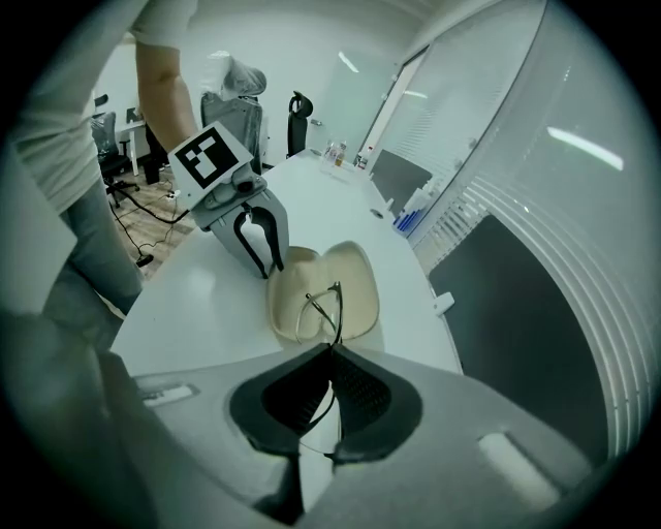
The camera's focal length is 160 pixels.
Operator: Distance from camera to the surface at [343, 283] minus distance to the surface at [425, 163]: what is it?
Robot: Approx. -34.1 centimetres
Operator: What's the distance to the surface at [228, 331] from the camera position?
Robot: Approx. 17.2 centimetres
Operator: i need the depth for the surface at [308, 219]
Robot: Approx. 41.6 centimetres
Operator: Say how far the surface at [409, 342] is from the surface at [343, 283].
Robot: Approx. 17.8 centimetres
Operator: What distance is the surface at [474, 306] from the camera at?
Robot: Approx. 26.7 centimetres
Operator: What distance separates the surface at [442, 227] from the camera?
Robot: Approx. 45.3 centimetres
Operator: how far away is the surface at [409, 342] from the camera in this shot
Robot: Approx. 26.4 centimetres
